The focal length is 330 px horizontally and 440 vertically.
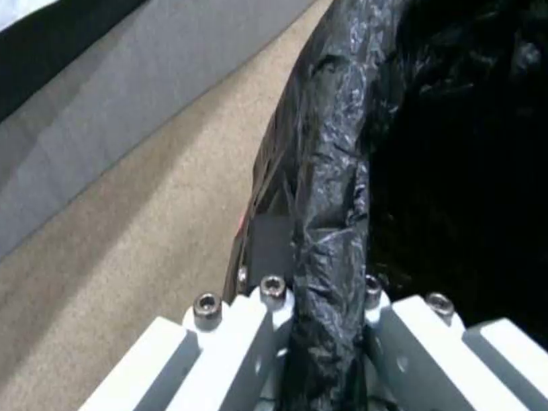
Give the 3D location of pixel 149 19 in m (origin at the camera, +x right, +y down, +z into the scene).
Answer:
(-0.181, -0.203, 0.473)

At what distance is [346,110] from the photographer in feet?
0.348

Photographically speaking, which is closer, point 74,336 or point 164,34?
point 74,336

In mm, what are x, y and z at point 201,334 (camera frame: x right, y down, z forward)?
(-21, 27, 92)

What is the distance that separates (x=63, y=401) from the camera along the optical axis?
39.2 centimetres

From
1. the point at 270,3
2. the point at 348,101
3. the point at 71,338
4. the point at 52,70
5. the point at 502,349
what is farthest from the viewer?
the point at 270,3

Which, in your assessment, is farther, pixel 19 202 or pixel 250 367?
pixel 19 202

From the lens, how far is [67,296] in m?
0.451

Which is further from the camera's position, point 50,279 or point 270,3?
point 270,3

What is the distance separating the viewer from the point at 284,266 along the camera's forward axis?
106 mm

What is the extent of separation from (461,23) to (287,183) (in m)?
0.116

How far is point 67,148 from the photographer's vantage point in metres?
0.463

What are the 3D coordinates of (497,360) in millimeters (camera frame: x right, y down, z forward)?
(53, 27, 77)

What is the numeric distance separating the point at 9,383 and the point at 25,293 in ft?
0.299

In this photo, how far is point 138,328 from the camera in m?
0.438

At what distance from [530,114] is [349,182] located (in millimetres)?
172

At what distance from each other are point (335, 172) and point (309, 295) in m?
0.030

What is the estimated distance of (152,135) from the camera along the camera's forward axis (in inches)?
23.00

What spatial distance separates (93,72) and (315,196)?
1.475ft

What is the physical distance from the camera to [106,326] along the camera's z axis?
436mm

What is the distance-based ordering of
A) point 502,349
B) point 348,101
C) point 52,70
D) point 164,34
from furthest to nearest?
point 164,34 > point 52,70 > point 348,101 > point 502,349

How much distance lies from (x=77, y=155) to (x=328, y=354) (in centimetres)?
50.8

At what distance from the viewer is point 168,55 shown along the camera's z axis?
1.735 feet
